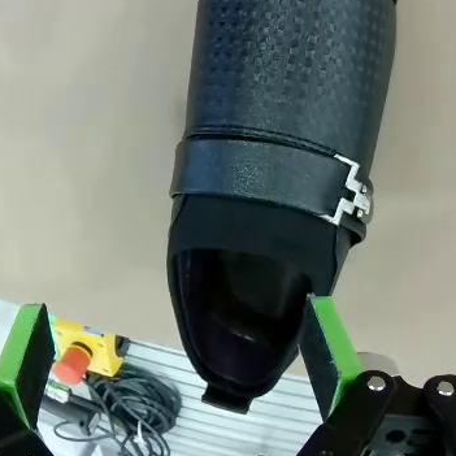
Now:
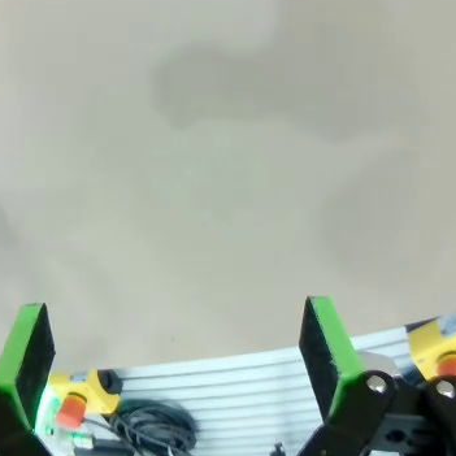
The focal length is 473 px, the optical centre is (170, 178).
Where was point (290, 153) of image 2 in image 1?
out of view
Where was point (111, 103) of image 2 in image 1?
[442, 91]
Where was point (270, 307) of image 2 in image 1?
[425, 350]
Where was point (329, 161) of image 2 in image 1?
out of view
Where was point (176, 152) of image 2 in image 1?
out of view
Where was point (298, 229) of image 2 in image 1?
out of view
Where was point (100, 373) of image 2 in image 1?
[117, 331]
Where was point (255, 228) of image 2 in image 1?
out of view
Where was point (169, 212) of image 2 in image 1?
[413, 228]
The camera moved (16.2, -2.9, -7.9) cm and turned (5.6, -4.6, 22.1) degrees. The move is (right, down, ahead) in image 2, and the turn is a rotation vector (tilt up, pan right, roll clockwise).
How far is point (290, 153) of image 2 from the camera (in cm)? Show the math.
Same point in image 1: out of view, so can't triangulate
Depth ≈ 26.9 cm
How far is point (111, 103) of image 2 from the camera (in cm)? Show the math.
Same point in image 1: (442, 91)
Lens distortion: too large to triangulate
Depth ≈ 27.7 cm
